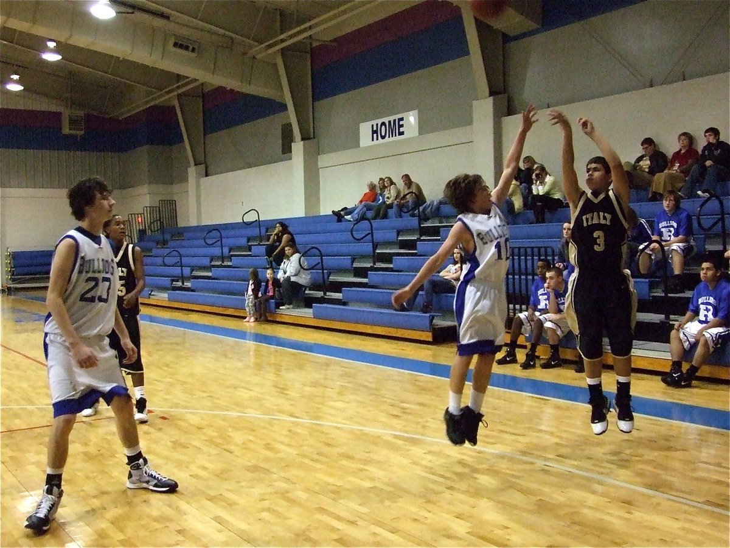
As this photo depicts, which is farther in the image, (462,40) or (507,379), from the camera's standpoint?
(462,40)

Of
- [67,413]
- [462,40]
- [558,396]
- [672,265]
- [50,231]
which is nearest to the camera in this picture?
[67,413]

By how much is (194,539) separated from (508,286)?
20.5 feet

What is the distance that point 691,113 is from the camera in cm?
949

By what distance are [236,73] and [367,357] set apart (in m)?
9.78

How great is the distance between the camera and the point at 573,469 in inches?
157

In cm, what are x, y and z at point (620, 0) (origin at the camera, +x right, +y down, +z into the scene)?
(385, -411, 1030)

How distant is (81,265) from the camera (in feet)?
11.1

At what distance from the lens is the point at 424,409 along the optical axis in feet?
18.3

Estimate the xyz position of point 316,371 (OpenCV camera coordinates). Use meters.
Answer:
(-0.53, 1.06, 7.45)

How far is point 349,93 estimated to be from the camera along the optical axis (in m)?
15.3

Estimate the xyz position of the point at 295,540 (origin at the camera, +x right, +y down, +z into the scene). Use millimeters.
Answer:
(-314, 1198, 3084)

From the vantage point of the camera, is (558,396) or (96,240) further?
(558,396)

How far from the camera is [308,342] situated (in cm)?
959

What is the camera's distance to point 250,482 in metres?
3.90

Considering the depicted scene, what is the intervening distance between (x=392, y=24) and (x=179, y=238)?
379 inches

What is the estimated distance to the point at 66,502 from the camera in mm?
3639

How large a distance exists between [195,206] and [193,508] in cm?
1844

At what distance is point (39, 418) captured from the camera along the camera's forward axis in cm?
562

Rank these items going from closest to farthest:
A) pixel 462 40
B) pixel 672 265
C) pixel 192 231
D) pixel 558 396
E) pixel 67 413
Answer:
1. pixel 67 413
2. pixel 558 396
3. pixel 672 265
4. pixel 462 40
5. pixel 192 231

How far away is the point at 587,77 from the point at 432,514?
9.21 m

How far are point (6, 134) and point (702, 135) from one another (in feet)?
68.6

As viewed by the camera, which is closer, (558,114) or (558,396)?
(558,114)
